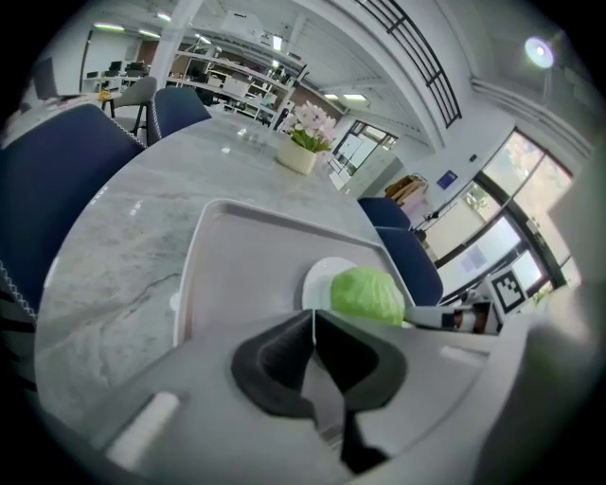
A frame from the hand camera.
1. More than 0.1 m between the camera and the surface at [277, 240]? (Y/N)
Y
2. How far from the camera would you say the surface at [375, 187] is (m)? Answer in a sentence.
Measured from the camera, the surface at [375, 187] is 3.584 m away.
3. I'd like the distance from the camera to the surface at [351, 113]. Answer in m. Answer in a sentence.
The camera's distance to the surface at [351, 113] comes out to 4.512 m.
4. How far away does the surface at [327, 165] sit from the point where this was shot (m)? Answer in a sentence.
The scene depth at the surface at [327, 165] is 0.780 m.
